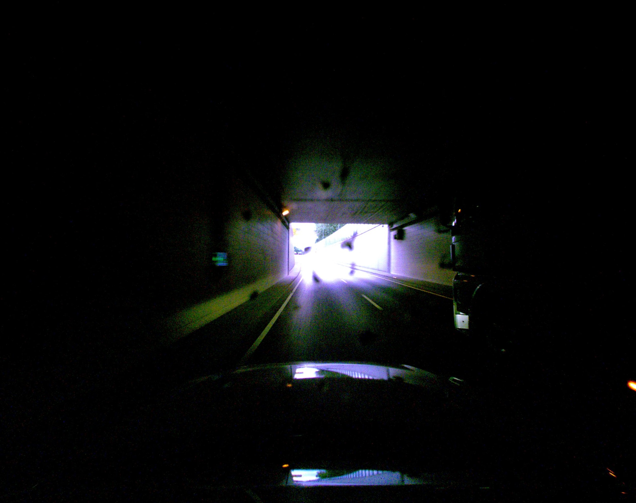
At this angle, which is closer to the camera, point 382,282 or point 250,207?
point 250,207

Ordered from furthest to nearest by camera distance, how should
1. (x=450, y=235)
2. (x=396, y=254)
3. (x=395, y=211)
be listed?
(x=396, y=254) > (x=395, y=211) > (x=450, y=235)

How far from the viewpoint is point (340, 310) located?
8.06 meters

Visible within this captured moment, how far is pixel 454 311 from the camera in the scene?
479cm

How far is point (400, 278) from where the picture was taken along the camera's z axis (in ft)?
59.2

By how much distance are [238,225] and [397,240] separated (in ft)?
52.4

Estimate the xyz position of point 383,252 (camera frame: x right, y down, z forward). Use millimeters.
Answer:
(6562, 46, 26753)

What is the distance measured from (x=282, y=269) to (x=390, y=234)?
1045cm

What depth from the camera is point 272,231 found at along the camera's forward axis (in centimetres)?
1407

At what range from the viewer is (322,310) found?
8138 millimetres

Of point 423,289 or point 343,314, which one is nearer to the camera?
point 343,314

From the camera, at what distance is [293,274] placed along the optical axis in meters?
24.2

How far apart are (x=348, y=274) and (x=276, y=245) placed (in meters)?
11.0

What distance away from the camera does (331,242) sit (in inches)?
2842

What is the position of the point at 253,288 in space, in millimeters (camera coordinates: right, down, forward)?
(-2378, 1326, 9796)

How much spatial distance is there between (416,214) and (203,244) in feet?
49.7

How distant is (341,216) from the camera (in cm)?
2010

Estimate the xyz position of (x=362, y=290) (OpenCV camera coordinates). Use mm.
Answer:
(2150, 1848, 12920)

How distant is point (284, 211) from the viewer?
17.9m

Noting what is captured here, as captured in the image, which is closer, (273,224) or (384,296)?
(384,296)

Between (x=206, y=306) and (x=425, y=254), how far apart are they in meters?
13.8

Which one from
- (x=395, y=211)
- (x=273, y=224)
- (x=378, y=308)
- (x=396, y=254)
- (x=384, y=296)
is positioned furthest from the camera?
(x=396, y=254)

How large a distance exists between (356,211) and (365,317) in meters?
11.8
